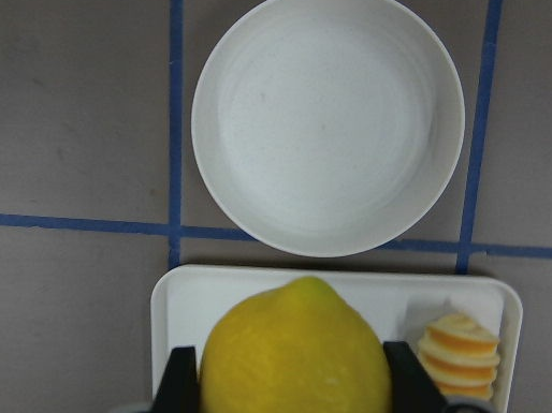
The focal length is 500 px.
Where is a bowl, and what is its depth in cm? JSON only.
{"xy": [329, 103], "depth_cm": 38.2}
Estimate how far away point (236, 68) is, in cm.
37.3
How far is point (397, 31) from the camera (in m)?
0.360
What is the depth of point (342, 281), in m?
0.415
